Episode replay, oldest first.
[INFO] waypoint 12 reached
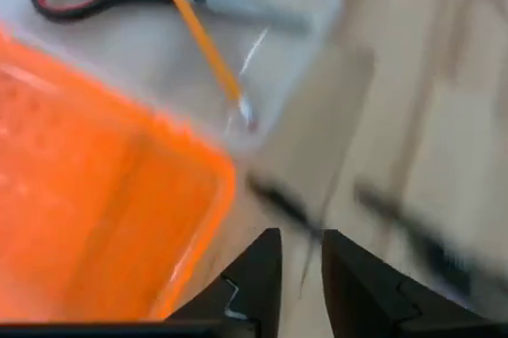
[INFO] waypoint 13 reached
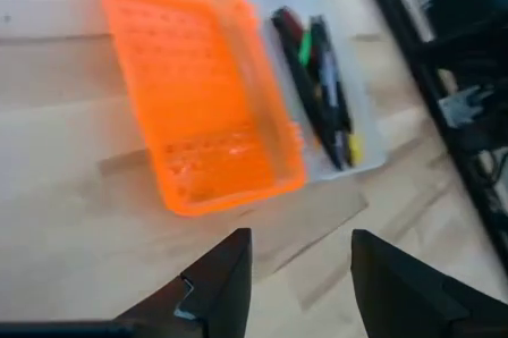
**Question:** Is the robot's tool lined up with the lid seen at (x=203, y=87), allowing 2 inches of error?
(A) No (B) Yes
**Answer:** (A)

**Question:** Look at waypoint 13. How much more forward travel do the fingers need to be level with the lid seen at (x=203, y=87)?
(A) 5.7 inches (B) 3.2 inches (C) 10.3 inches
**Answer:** (C)

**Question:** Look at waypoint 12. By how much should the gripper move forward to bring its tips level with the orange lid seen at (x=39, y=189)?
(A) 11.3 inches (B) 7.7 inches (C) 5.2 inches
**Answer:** (C)

